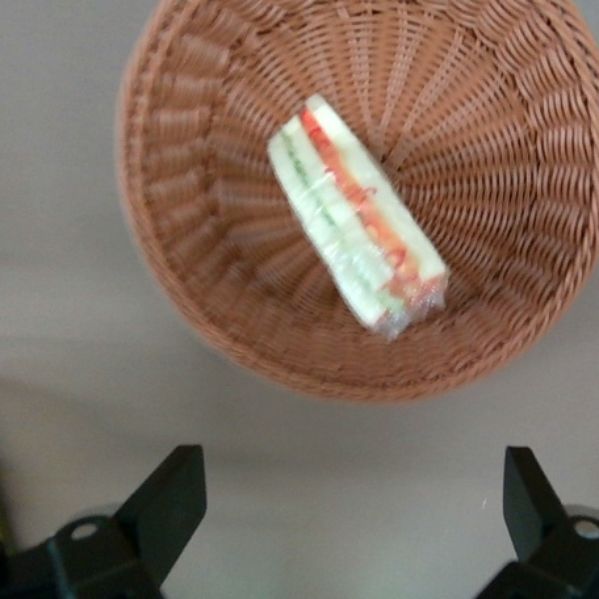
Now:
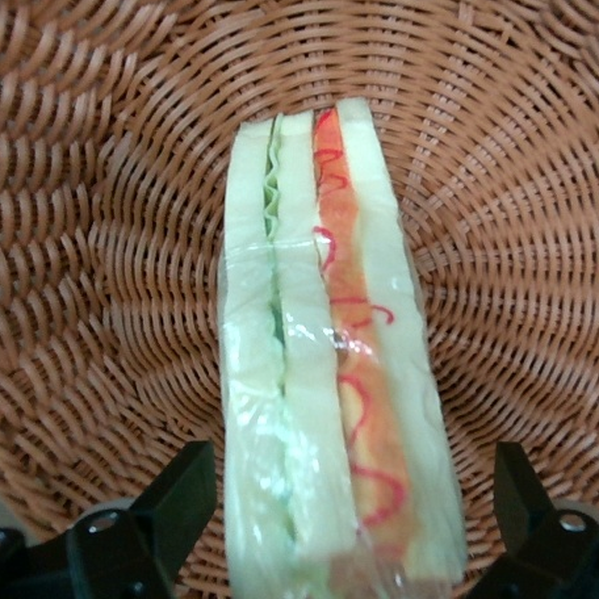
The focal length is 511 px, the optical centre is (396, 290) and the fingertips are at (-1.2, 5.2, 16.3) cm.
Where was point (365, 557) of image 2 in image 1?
[399, 278]
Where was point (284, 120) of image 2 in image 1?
[286, 126]
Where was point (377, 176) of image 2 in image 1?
[341, 130]
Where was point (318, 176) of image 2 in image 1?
[315, 145]
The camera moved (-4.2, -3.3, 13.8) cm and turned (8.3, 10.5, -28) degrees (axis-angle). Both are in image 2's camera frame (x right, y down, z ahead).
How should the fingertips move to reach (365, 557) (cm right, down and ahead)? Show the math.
In image 1: (399, 278)
Lens distortion: small
Corrected for the turn = (399, 278) rotated by (-8.3, -10.5, 28) degrees = (295, 330)
Shift in y = 330 - 557 = -227 px
Pixels from centre = 330 - 290 = 40 px
Depth = (focal length * move down - pixels from centre * move ahead) / shift = (511 * (-3.3) - 40 * 13.8) / (-227) = (-1686.3 - 552) / (-227) = -2238.3 / (-227) = 9.9 cm
Right of the camera = (x - centre x) * depth / focal length = (365 - 396) * 9.9 / 511 = -0.6 cm
Down from the camera = (y - centre y) * depth / focal length = (557 - 290) * 9.9 / 511 = 5.2 cm
Offset = (right, down, depth) - fingertips = (-0.6, 5.2, 9.9) - (-1.2, 5.2, 16.3) = (0.6, 0.0, -6.4) cm
Between the fingers? no
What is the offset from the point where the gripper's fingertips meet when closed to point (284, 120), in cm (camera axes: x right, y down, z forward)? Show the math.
In image 1: (286, 126)
Lens distortion: small, but the point shifts too little to triangulate reliably
Estimated depth: about 17.4 cm
Right of the camera = (x - centre x) * depth / focal length = (284 - 396) * 17.4 / 511 = -3.8 cm
Down from the camera = (y - centre y) * depth / focal length = (120 - 290) * 17.4 / 511 = -5.8 cm
Offset = (right, down, depth) - fingertips = (-3.8, -5.8, 17.4) - (-1.2, 5.2, 16.3) = (-2.6, -11.0, 1.1) cm
Between the fingers? no
